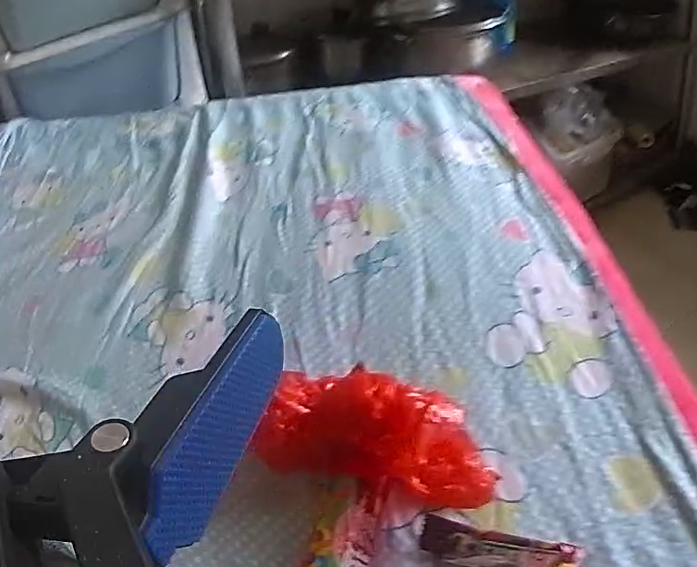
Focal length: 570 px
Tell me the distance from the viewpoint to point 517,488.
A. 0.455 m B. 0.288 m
B
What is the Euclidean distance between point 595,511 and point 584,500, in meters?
0.009 m
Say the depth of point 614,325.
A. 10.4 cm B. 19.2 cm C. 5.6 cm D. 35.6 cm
D
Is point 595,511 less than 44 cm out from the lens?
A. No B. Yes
B
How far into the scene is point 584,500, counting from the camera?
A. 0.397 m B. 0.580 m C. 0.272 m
C
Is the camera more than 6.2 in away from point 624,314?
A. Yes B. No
A
